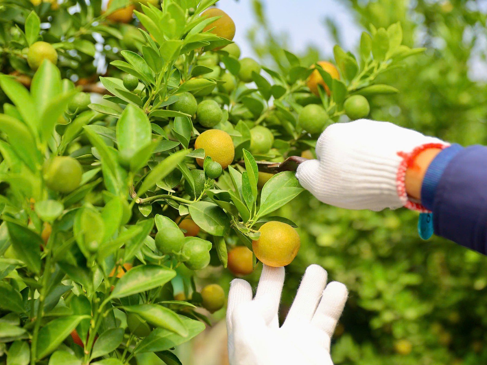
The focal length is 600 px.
The distance from the camera to the white cotton glove at (364,165) is 50.0 cm.
The surface at (341,193) and the pruning shear at (282,165) sit about 6.6 cm from each other.
The pruning shear sits 56.0 cm from the camera.
The surface at (27,253) and the surface at (331,195) differ in depth, and the closer of them is the surface at (27,253).
The distance from the camera to the surface at (453,166) comes out to 46.3 cm.
The 3D distance between the surface at (331,195) and the white cotton glove at (364,165) comes to 4.1 cm.
The depth at the surface at (341,193) is 51.9 cm.
